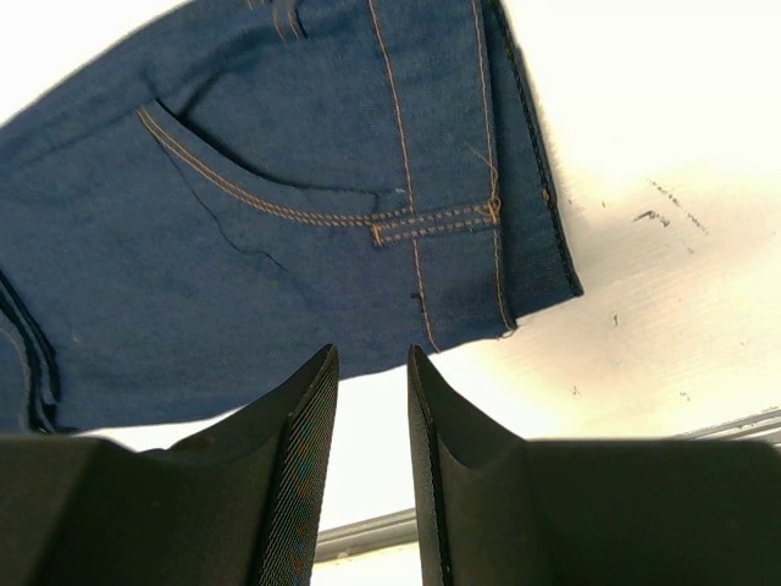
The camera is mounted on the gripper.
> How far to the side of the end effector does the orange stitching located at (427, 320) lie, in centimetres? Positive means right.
2.4
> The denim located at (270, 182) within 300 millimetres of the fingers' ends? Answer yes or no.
yes
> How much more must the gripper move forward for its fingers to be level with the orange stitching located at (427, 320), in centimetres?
5.9
